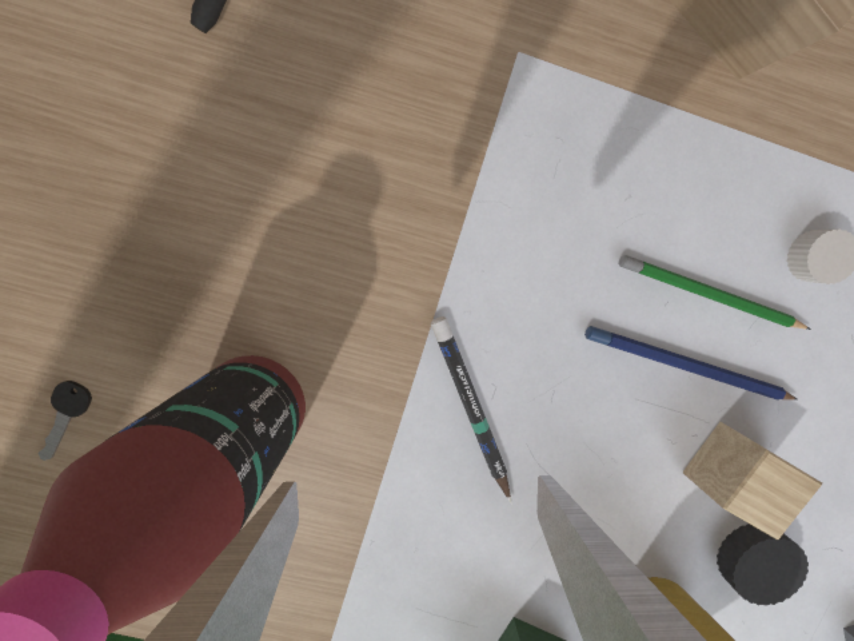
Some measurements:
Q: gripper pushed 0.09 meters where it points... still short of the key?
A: yes
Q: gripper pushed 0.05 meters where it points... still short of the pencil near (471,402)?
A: yes
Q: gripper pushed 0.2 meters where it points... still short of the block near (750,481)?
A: no
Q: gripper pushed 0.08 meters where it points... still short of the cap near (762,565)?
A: yes
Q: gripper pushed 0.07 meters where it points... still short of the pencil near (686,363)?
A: yes
